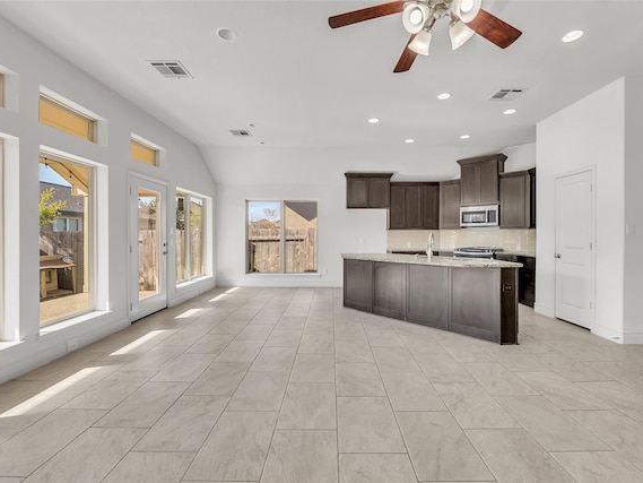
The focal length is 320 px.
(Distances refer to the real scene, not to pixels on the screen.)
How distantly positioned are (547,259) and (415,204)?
3.24 meters

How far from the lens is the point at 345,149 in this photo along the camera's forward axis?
21.8 ft

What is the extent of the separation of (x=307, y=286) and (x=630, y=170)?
19.7 feet

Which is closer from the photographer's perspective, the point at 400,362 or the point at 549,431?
the point at 549,431

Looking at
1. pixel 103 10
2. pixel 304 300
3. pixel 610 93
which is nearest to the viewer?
pixel 103 10

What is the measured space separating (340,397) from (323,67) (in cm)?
318

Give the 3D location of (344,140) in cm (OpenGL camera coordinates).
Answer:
(43, 190, -598)

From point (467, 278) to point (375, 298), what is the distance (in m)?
1.51

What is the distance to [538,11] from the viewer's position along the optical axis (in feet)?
8.10

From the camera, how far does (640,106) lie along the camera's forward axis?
140 inches

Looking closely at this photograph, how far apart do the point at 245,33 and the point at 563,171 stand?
14.7 ft

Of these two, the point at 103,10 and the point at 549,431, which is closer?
the point at 549,431

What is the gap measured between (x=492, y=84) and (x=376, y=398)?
144 inches

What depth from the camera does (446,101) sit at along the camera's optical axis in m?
4.20

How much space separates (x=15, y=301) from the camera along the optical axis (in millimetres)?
2860

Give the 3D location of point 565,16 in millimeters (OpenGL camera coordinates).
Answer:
(1962, 1805, -2508)

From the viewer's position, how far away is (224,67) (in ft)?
11.1

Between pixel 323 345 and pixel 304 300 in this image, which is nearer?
pixel 323 345

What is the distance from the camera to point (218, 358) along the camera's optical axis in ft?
10.8

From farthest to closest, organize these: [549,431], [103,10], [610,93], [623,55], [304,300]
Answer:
[304,300]
[610,93]
[623,55]
[103,10]
[549,431]

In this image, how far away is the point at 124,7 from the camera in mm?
2525

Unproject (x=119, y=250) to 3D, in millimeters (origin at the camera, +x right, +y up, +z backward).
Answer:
(-2636, -118, -4204)

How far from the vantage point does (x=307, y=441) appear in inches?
76.2
